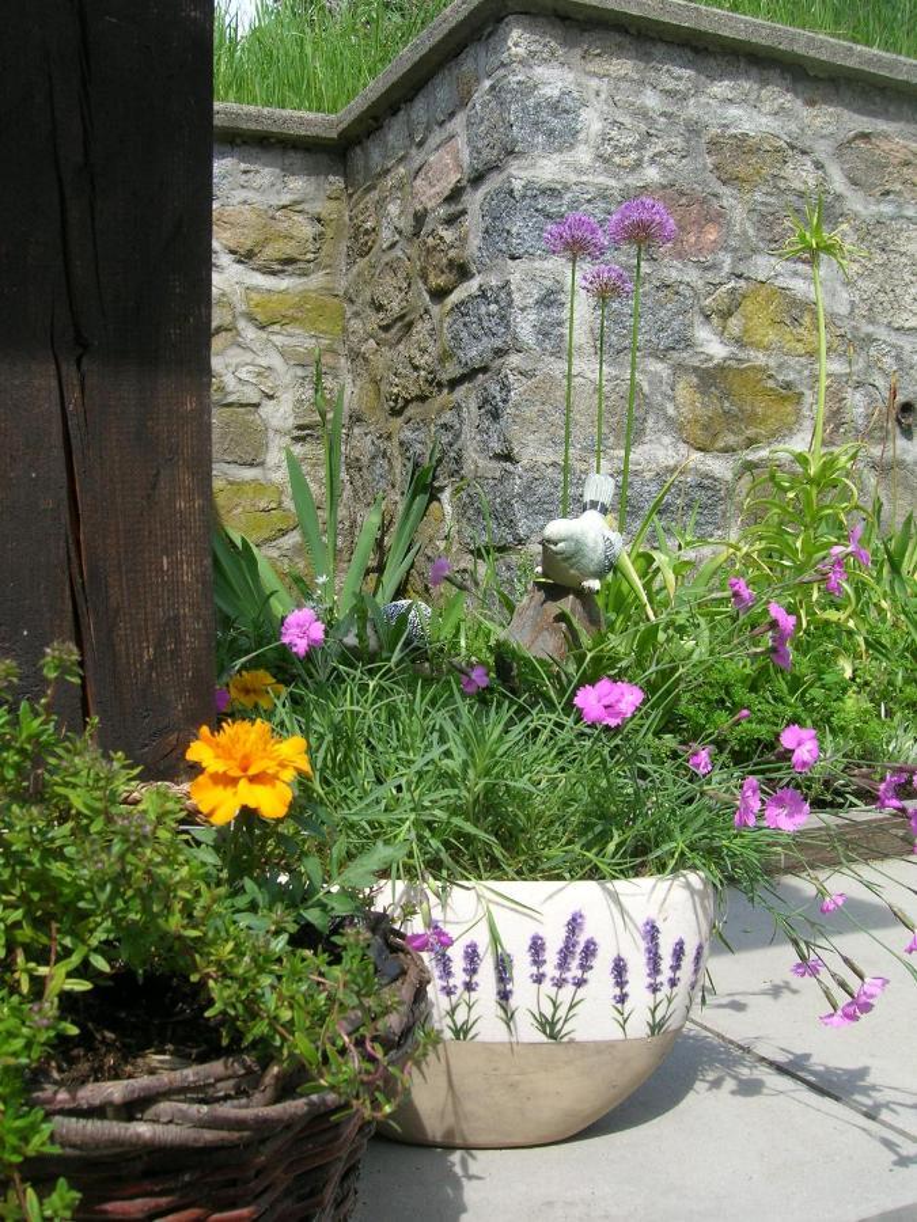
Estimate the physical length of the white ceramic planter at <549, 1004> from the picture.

It comes to about 0.37 m.

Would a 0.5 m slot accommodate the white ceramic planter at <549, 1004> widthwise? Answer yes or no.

yes

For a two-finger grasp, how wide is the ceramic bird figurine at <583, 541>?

Something like 0.09 m.

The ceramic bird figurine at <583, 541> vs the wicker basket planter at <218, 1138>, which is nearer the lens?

I'd say the wicker basket planter.

